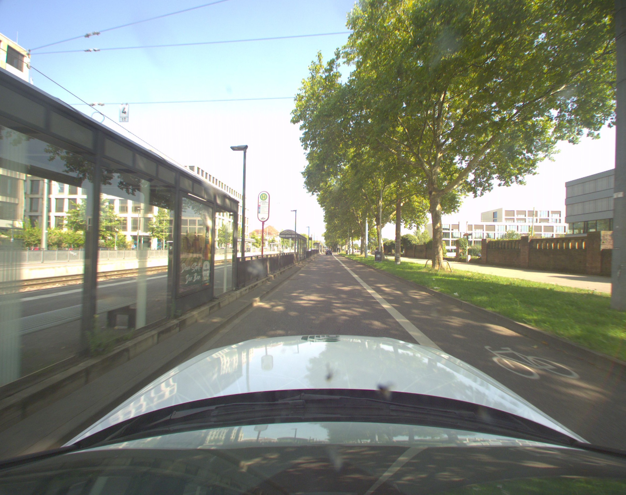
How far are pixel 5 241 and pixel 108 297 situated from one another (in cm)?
3707

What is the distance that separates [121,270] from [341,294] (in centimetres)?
1538

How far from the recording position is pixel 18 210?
35.2m

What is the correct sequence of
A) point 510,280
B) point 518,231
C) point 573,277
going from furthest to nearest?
point 518,231 → point 573,277 → point 510,280

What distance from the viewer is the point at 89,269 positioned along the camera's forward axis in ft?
43.5

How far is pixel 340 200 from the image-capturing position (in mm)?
31245

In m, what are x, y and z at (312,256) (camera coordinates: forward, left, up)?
(39.02, 0.85, -1.73)

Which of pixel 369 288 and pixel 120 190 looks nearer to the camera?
pixel 120 190

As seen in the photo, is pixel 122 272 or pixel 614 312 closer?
pixel 614 312

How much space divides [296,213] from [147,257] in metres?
15.5

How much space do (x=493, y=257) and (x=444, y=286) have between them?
59.2 feet

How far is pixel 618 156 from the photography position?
5.69 m

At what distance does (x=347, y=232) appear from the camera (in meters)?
57.2

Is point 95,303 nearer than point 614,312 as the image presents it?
Yes

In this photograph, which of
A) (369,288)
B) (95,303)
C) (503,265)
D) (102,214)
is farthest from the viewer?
(102,214)

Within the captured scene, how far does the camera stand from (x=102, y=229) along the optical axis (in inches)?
1132

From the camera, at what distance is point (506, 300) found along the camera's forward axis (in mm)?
6209

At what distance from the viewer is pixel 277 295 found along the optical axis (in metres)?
7.89

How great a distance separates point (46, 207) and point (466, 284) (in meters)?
76.5

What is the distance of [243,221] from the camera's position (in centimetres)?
788

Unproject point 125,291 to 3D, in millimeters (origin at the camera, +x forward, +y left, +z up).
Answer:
(6072, 4984, -1160)

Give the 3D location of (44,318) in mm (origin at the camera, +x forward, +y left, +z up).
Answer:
(3806, 4441, -1162)

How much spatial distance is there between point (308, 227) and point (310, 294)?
28.4 metres
